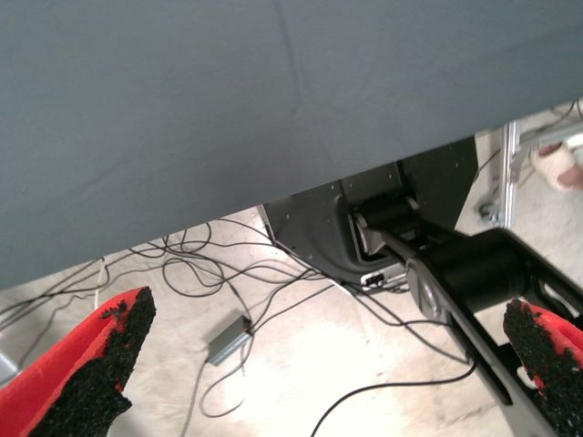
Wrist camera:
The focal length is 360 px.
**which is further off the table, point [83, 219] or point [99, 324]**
point [99, 324]

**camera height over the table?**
280 mm

